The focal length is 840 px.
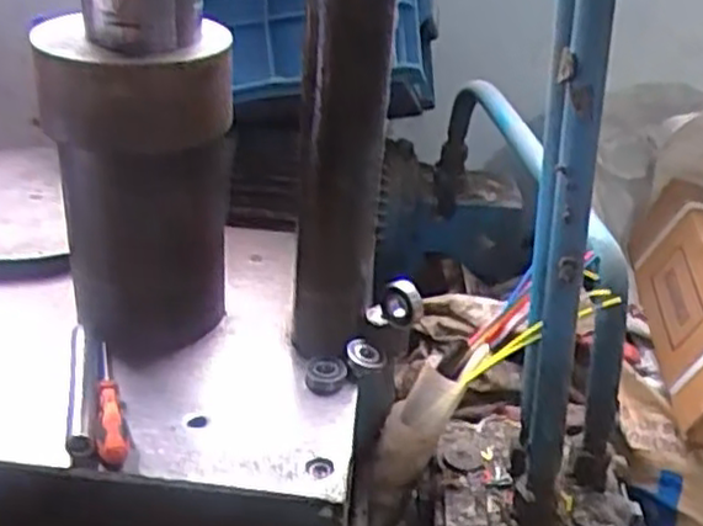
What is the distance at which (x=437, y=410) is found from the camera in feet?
2.327

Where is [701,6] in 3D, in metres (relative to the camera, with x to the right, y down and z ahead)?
(0.469, -0.344, 1.140)

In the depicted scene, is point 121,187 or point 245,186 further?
point 245,186

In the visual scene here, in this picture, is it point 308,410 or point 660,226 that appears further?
point 660,226

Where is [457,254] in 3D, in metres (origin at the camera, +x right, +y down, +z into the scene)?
(0.140, -0.011, 1.118)

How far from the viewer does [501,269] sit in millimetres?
1140

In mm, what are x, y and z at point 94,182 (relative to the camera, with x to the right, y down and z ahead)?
(-199, -62, 647)

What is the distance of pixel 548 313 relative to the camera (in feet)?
2.057

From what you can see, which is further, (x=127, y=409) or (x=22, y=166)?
(x=22, y=166)

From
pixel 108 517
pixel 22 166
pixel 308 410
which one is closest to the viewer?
pixel 108 517

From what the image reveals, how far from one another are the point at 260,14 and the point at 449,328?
0.375 meters

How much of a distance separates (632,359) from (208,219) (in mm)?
660

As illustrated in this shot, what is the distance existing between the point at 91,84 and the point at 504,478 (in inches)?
18.36

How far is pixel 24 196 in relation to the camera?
0.894 meters

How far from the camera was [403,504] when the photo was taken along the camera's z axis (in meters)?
0.750

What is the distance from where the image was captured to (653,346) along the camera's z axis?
1146 mm

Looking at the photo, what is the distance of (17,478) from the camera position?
0.589m

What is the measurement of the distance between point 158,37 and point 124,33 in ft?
0.088

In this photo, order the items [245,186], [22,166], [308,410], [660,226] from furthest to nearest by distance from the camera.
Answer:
[660,226]
[245,186]
[22,166]
[308,410]

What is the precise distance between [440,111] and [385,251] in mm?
615

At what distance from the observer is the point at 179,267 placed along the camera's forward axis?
0.699 metres

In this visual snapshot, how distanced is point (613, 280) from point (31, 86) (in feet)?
2.918

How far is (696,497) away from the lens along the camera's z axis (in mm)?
1023
